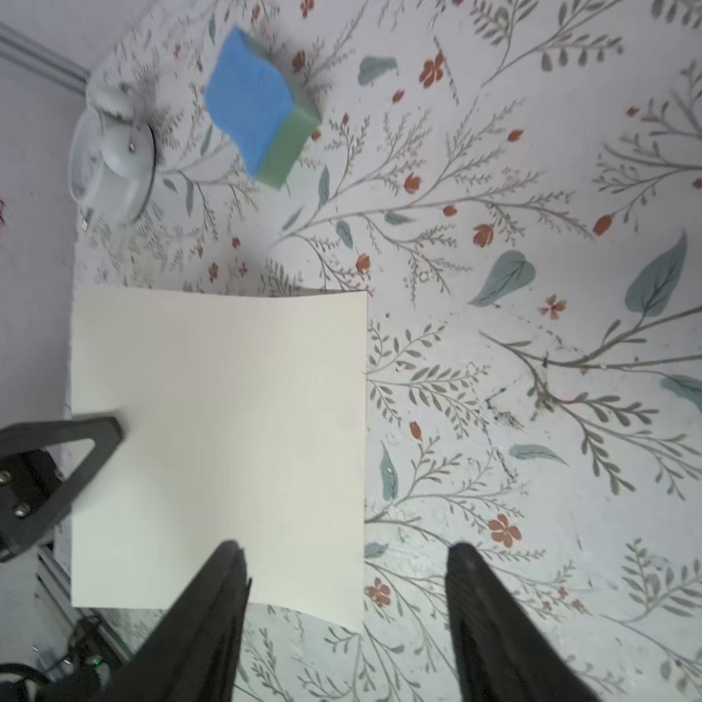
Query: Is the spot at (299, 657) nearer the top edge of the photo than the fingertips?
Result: No.
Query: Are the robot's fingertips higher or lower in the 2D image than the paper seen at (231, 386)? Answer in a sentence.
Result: In the 2D image, the robot's fingertips appear lower than the paper seen at (231, 386).
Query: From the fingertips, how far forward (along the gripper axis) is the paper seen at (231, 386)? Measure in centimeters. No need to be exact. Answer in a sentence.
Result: Looking down the gripper's axis, the fingertips are behind the paper by 16 cm.
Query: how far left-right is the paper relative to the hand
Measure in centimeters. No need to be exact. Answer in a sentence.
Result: Compared with the fingertips, the paper sits off to the side by 8 cm to the left.
